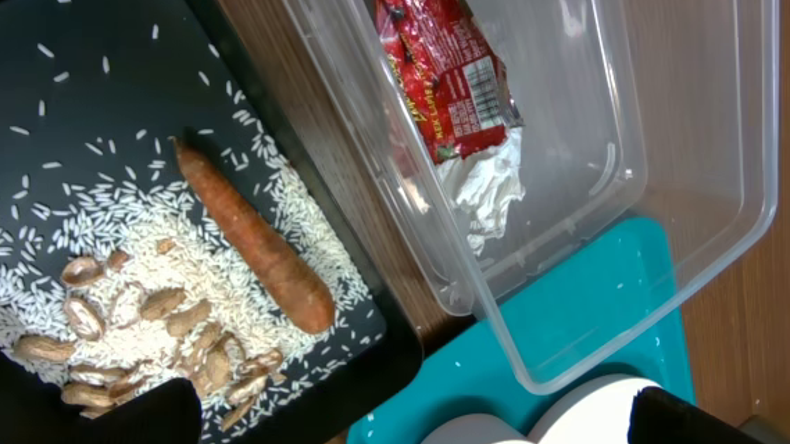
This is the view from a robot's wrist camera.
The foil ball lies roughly 0.174 metres from the fingertips.
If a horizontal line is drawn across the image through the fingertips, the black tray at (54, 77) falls above it.
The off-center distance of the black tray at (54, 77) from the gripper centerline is 0.158 metres left.
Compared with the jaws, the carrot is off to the left.
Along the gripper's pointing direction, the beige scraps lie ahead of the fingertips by 0.130 metres.
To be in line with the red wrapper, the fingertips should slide 0.014 metres right.
